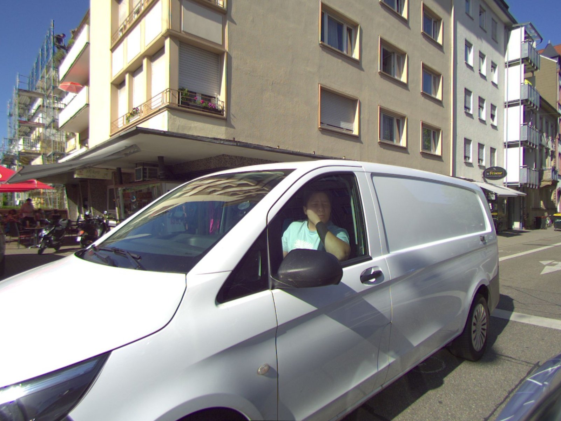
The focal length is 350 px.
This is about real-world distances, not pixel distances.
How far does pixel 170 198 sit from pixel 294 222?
0.97 metres

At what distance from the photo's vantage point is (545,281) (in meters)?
7.74

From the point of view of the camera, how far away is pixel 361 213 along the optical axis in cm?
242

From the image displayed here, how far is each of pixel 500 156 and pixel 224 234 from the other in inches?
1036

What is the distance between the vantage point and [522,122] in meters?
24.9

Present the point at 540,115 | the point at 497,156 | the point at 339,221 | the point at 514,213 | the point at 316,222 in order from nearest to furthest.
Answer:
the point at 316,222, the point at 339,221, the point at 497,156, the point at 514,213, the point at 540,115

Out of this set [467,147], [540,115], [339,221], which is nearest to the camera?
[339,221]

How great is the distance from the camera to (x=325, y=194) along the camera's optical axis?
252cm

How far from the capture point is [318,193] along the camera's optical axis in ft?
8.24

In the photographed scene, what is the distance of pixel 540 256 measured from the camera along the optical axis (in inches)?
487

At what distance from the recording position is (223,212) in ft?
5.87

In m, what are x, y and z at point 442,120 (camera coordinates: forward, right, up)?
(18.41, 8.26, 4.47)

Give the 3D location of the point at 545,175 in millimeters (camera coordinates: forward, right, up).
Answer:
(32029, 23067, 2929)

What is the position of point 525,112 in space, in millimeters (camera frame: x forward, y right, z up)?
(28603, 19194, 7452)

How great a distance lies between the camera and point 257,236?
307cm

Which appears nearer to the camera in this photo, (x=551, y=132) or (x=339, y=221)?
(x=339, y=221)

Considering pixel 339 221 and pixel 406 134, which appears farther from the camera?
pixel 406 134

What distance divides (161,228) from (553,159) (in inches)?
1690

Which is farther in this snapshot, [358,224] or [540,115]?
[540,115]

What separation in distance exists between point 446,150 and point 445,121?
1.45 metres

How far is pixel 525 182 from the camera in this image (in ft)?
82.6

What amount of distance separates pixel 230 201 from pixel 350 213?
969mm

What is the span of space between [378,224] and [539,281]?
289 inches
